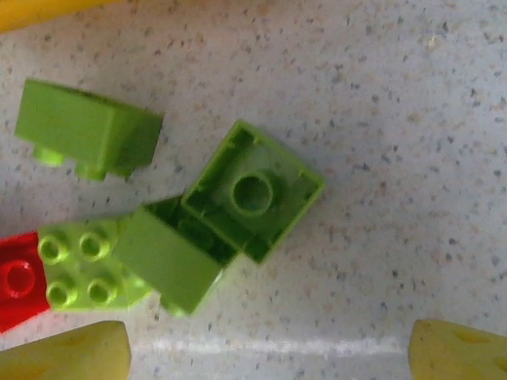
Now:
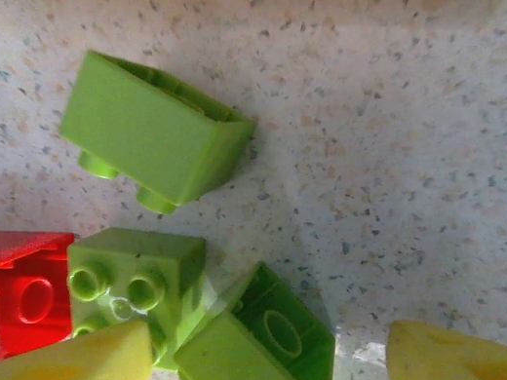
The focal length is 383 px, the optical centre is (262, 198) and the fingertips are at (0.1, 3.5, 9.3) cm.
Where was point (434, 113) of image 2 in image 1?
[282, 83]
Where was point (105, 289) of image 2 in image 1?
[66, 252]
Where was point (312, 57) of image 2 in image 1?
[192, 62]
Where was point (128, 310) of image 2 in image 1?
[86, 265]
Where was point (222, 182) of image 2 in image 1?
[147, 163]
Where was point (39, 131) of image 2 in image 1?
[11, 154]
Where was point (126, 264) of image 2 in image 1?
[79, 229]
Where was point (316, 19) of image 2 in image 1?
[190, 36]
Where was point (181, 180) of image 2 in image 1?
[98, 147]
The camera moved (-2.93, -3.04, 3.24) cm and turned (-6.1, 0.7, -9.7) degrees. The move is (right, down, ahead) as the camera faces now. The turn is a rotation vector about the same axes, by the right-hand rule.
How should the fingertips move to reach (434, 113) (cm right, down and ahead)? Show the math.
Same point in image 1: (282, 83)
Lens distortion: small
Without the rotation = (282, 83) rotated by (6.1, -0.7, 9.7) degrees = (301, 42)
Shift in x = 301 - 434 = -133 px
Pixels from centre = 301 - 262 = 39 px
Depth = (focal length * move right - pixels from centre * move ahead) / shift = (383 * (-2.93) - 39 * 3.24) / (-133) = (-1122.19 - 126.36) / (-133) = -1248.55 / (-133) = 9.4 cm
Right of the camera = (x - centre x) * depth / focal length = (434 - 262) * 9.4 / 383 = 4.2 cm
Down from the camera = (y - centre y) * depth / focal length = (113 - 198) * 9.4 / 383 = -2.1 cm
Offset = (right, down, depth) - fingertips = (4.2, -2.1, 9.4) - (0.1, 3.5, 9.3) = (4.1, -5.6, 0.1) cm
Between the fingers? no
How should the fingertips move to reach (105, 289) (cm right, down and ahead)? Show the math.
Same point in image 1: (66, 252)
Lens distortion: small
Without the rotation = (66, 252) rotated by (6.1, -0.7, 9.7) degrees = (58, 177)
Shift in y = 177 - 289 = -112 px
Pixels from centre = 177 - 198 = -21 px
Depth = (focal length * move down - pixels from centre * move ahead) / shift = (383 * (-3.04) - (-21) * 3.24) / (-112) = (-1164.32 - (-68.04)) / (-112) = -1096.28 / (-112) = 9.8 cm
Right of the camera = (x - centre x) * depth / focal length = (105 - 262) * 9.8 / 383 = -4.0 cm
Down from the camera = (y - centre y) * depth / focal length = (289 - 198) * 9.8 / 383 = 2.3 cm
Offset = (right, down, depth) - fingertips = (-4.0, 2.3, 9.8) - (0.1, 3.5, 9.3) = (-4.1, -1.2, 0.5) cm
Between the fingers? maybe
